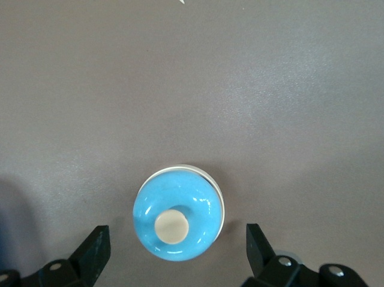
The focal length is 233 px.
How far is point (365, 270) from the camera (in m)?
0.16
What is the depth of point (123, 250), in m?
0.18
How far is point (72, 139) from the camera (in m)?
0.18
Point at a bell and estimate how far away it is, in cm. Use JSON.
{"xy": [179, 221], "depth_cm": 13.6}
